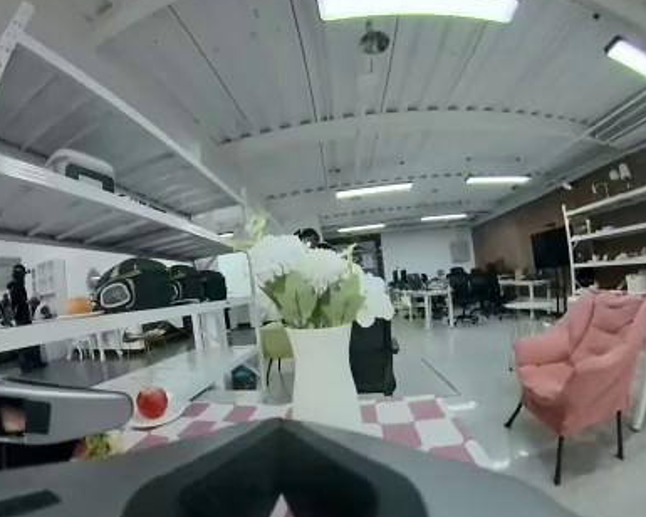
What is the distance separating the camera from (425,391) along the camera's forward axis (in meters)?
2.06

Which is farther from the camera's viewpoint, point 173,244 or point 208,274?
point 208,274

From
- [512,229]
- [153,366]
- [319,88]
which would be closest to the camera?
[153,366]

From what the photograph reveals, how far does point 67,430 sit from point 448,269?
20.653 ft

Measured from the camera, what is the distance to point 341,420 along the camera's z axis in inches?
9.59

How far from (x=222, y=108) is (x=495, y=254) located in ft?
18.95

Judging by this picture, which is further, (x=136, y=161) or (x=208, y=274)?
(x=208, y=274)

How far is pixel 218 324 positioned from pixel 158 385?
1189mm

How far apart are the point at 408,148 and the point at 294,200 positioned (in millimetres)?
2379

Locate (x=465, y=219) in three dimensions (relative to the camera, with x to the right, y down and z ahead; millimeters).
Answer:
(3294, -968, 5652)

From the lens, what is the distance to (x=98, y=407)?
94 mm

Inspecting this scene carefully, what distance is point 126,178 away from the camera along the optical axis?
127.4 cm

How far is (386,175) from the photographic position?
4508 mm

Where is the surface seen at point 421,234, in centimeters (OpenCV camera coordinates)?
(223.5, -57.8, 569.8)

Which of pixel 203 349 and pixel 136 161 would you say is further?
pixel 203 349

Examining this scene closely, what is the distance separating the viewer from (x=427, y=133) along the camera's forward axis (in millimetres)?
3237

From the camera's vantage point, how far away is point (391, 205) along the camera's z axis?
5868 millimetres

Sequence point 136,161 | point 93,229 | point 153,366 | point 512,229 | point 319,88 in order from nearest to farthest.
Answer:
point 93,229, point 136,161, point 153,366, point 319,88, point 512,229

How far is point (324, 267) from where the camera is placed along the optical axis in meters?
0.26

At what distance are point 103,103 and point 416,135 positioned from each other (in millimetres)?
3458

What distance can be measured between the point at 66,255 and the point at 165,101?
3.86 metres

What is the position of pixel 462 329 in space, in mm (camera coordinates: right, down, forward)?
(2571, 1221, 4291)

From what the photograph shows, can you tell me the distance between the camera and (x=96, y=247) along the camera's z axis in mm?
1115
